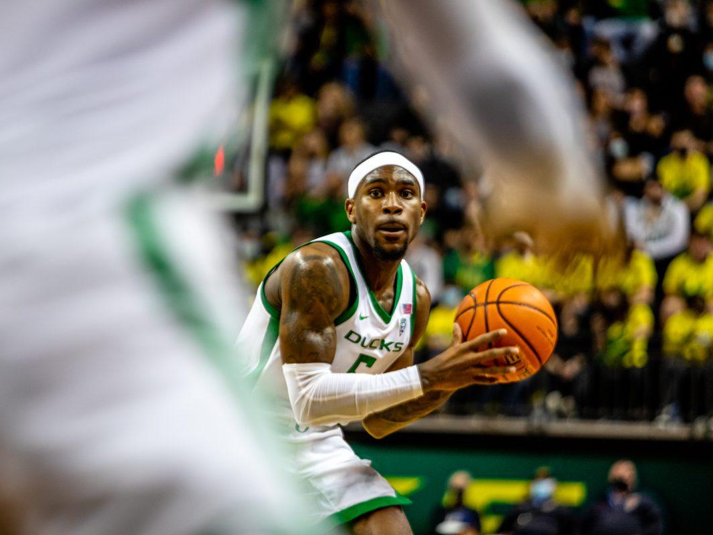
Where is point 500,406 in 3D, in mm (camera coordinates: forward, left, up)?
(12585, -1678, -1612)

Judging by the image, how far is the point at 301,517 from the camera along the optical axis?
3.54 ft

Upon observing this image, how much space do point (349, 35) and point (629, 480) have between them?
8.12 m

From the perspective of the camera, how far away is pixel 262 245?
1345 centimetres

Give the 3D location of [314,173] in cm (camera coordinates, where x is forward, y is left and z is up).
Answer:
(1418, 55, 123)

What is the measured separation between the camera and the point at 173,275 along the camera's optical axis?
3.76 ft

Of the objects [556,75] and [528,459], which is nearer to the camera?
[556,75]

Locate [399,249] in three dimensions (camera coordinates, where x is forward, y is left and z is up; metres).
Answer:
(4.87, -0.20, 0.08)

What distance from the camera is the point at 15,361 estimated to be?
105 cm

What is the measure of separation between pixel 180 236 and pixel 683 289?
1238 centimetres

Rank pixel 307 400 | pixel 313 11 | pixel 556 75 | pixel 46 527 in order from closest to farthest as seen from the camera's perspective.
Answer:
pixel 46 527 < pixel 556 75 < pixel 307 400 < pixel 313 11

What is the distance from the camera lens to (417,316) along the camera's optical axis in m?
5.34

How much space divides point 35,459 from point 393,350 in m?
4.15

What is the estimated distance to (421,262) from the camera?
1286 cm

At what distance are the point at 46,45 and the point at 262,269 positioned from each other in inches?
458

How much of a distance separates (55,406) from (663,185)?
13585 millimetres

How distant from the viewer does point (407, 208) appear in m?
4.87

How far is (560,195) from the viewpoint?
170cm

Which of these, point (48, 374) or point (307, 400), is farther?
point (307, 400)

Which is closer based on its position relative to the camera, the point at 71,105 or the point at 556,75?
the point at 71,105

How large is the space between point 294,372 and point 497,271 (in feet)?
26.7

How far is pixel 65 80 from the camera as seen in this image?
3.82 feet

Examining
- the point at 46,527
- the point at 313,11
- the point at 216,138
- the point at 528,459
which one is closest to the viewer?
the point at 46,527
